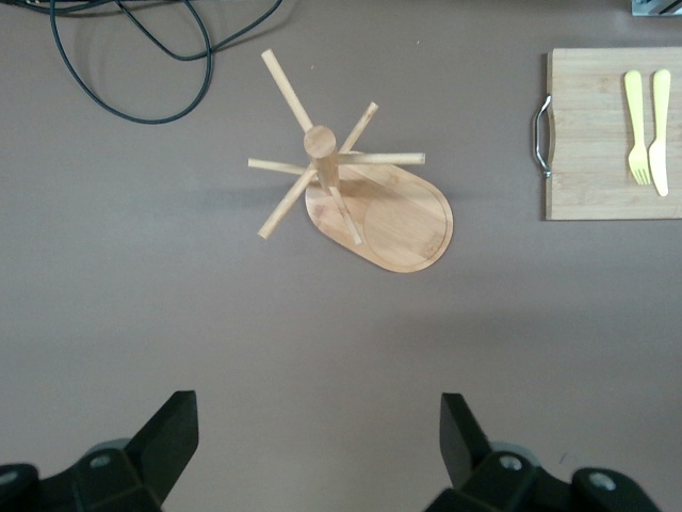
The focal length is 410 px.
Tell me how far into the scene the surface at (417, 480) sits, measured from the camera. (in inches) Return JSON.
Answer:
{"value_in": 24.3}
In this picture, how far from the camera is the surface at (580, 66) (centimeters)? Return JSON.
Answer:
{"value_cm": 57.4}
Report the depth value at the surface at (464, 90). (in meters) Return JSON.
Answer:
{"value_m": 0.590}
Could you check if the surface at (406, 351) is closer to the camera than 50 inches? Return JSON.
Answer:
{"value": true}
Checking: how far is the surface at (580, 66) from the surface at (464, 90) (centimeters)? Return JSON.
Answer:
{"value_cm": 16.2}
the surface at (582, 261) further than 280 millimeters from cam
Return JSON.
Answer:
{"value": true}
